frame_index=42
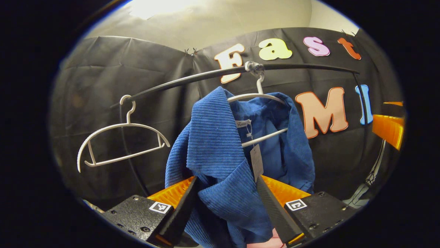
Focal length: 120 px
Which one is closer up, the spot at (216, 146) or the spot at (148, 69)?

Looks like the spot at (216, 146).

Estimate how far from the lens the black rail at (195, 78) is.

Around 0.254 metres.

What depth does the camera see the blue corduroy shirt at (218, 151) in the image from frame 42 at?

0.134 metres from the camera.

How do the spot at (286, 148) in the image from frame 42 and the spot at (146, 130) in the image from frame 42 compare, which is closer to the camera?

Should be the spot at (286, 148) in the image from frame 42.

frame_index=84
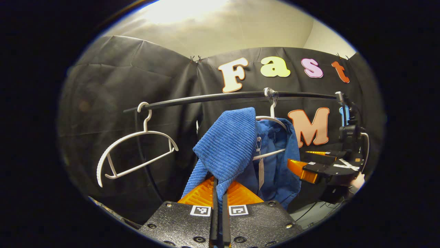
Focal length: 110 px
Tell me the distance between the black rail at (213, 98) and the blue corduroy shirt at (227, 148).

About 0.185 metres.

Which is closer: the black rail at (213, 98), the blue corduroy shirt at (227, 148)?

The blue corduroy shirt sits closer.

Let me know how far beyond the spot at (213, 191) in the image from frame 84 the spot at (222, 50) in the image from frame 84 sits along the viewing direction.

Just about 0.931 metres.

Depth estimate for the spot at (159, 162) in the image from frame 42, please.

The camera is 0.618 metres from the spot at (159, 162) in the image from frame 42.

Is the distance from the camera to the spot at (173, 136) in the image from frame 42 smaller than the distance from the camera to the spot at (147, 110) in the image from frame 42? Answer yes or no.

No.

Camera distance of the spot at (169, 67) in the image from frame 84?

Around 0.726 metres.

